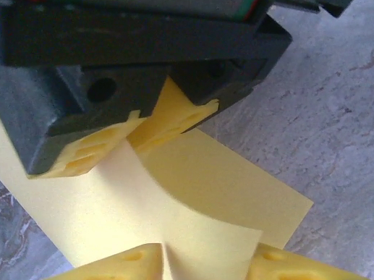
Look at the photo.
> How distant is the sheet at column 201, row 186 from the gripper fingertips (centimeters)?
4.0
